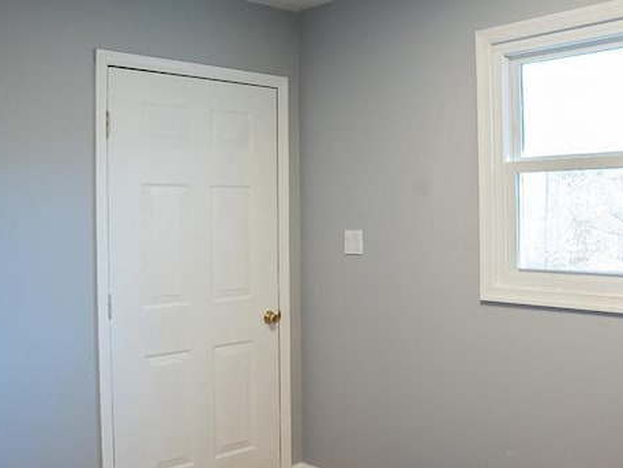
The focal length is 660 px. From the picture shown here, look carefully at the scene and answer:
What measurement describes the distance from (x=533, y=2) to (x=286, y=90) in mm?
1359

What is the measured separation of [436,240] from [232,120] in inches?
45.7

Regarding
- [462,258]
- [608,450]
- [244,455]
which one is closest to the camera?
[608,450]

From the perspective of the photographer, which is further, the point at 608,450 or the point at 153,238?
the point at 153,238

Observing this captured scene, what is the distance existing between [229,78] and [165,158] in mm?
530

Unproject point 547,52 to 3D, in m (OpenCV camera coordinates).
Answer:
(0.90, -0.70, 2.49)

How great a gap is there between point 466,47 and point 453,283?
38.6 inches

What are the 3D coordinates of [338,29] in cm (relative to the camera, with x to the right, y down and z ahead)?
(14, -102, 324)

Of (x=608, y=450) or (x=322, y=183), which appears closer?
(x=608, y=450)

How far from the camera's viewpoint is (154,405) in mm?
2973

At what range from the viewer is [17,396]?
258cm

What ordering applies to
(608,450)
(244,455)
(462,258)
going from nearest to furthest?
(608,450) → (462,258) → (244,455)

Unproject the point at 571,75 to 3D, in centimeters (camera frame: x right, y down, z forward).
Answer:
(98, -60, 246)

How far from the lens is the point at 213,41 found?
123 inches

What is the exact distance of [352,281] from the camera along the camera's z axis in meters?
3.21

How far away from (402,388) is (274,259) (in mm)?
915

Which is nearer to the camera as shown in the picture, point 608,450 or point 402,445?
point 608,450

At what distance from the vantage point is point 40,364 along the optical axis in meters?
2.63

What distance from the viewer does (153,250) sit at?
296 cm

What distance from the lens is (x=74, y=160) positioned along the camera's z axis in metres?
2.71

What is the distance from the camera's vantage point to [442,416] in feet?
9.29

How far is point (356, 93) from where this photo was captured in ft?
10.4

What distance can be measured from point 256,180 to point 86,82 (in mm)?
952
